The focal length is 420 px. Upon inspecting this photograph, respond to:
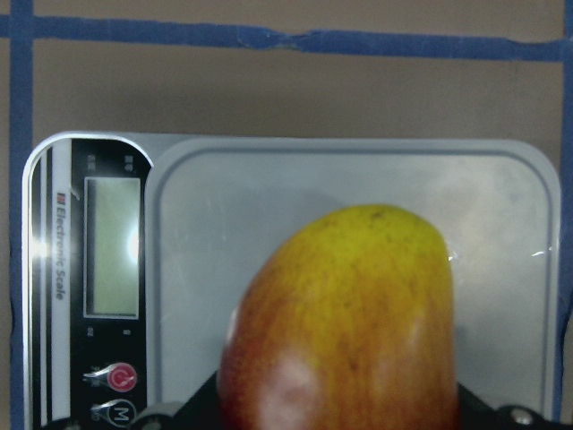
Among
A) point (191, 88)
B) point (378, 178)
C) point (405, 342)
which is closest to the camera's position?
point (405, 342)

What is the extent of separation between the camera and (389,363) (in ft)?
0.348

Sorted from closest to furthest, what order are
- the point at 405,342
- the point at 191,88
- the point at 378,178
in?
the point at 405,342
the point at 378,178
the point at 191,88

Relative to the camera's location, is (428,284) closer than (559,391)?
Yes

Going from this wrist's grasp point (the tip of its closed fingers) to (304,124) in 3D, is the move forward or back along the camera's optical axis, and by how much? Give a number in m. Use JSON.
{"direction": "forward", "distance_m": 0.021}

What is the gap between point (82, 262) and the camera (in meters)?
0.161

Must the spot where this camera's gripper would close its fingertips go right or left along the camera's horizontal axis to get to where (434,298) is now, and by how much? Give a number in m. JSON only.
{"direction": "right", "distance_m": 0.031}

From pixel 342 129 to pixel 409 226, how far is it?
6.6 centimetres

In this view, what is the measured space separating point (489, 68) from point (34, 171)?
0.193 meters

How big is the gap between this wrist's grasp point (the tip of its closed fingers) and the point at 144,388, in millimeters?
70

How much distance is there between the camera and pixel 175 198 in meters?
0.146

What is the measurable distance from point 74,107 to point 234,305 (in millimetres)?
112

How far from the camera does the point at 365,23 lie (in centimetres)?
18.1

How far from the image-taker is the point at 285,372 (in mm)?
105

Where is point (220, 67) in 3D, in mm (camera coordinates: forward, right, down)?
(180, -30, -65)

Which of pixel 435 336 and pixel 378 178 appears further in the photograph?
pixel 378 178

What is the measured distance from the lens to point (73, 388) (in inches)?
6.38

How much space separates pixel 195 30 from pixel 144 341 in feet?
0.430

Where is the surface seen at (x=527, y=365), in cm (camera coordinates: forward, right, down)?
(15.1, 8.7, 5.4)

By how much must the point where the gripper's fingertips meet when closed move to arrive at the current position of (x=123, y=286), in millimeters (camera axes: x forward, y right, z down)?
(1, -77, -30)

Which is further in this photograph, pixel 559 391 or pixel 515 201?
pixel 559 391

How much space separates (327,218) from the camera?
0.137 meters

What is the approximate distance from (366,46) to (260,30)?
0.153ft

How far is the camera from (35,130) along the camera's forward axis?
0.589 feet

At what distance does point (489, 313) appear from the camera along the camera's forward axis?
14.9 cm

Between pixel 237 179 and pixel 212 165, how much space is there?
0.010m

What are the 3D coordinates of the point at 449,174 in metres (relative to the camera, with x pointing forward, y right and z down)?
(0.146, 0.057, -0.015)
